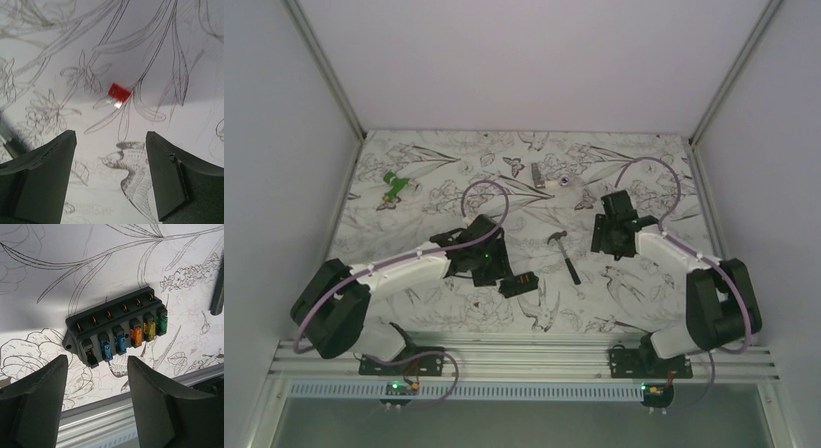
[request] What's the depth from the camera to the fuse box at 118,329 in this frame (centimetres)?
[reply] 16.2
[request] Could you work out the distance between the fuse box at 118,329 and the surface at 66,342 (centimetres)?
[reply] 5.1
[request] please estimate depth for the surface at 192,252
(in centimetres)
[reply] 19.6
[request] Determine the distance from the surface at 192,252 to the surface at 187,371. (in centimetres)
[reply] 22.2
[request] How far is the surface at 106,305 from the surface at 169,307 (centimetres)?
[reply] 9.1
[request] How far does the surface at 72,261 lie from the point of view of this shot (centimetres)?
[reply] 14.2
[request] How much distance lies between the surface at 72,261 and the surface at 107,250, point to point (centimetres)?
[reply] 3.1
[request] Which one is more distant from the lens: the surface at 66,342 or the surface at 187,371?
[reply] surface at 187,371
